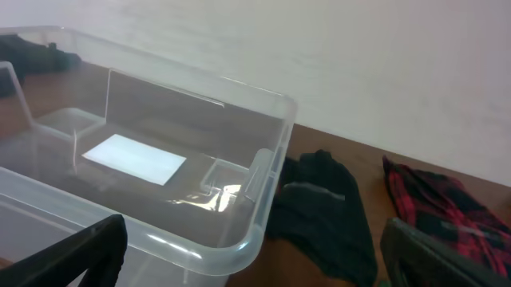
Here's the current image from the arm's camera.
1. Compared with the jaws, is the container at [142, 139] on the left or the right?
left
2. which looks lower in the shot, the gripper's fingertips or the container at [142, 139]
the gripper's fingertips
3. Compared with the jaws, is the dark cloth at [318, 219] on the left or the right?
right
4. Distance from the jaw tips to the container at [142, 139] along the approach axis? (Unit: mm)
303 mm
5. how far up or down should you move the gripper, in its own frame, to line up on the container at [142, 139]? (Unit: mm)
94 mm down
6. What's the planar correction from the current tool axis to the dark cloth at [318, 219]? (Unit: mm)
77 mm to the right, 142 mm down
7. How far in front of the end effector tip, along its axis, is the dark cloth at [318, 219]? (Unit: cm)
17.2 cm
